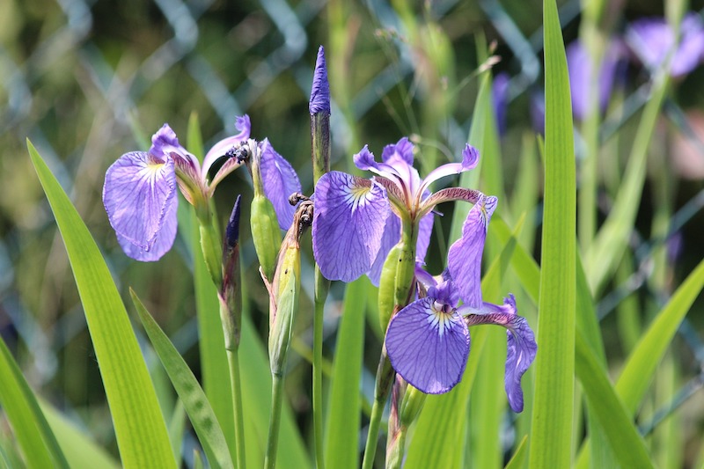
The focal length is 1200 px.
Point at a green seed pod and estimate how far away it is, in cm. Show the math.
Pixel: (284, 299)
Opposite edges: (275, 375), (297, 216)
Size in pixels = √((297 − 275)² + (375 − 216)²) = 161 px
Physical size ≈ 6.4 cm
Depth = focal length × physical size ÷ size in pixels = 1200 × 6.4 ÷ 161 = 47.7 cm
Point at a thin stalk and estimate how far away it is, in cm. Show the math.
Pixel: (237, 406)
Opposite edges: (232, 348), (242, 468)
Size in pixels = √((242 − 232)² + (468 − 348)²) = 120 px
Physical size ≈ 4.9 cm
Depth = focal length × physical size ÷ size in pixels = 1200 × 4.9 ÷ 120 = 49.0 cm
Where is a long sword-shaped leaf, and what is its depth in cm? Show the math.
Pixel: (347, 381)
Opposite edges: (340, 467), (355, 281)
Size in pixels = √((355 − 340)² + (467 − 281)²) = 187 px
Physical size ≈ 9.5 cm
Depth = focal length × physical size ÷ size in pixels = 1200 × 9.5 ÷ 187 = 61.0 cm
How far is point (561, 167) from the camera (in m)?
0.487
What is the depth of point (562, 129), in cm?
48.8
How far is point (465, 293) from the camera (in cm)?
47.5
